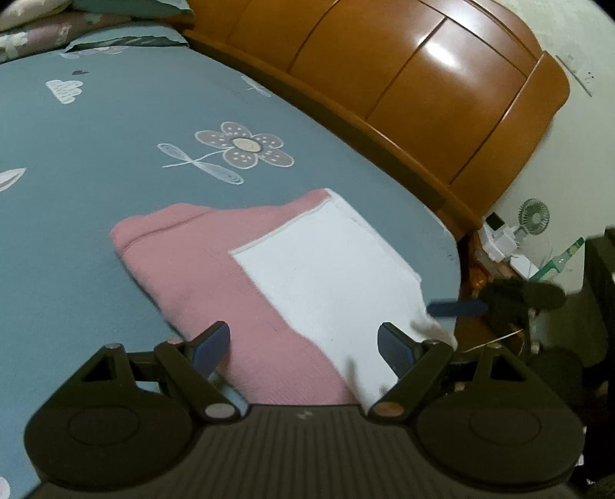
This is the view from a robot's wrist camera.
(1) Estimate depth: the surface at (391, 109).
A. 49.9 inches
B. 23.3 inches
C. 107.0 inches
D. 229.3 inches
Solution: B
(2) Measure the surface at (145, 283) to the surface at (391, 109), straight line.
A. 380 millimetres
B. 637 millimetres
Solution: B
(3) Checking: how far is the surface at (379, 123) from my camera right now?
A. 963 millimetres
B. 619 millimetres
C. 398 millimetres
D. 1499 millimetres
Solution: B
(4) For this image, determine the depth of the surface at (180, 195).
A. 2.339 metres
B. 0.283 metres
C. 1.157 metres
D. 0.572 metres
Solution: B
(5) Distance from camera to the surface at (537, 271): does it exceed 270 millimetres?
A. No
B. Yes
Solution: B
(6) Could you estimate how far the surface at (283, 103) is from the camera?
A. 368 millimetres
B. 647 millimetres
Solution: B
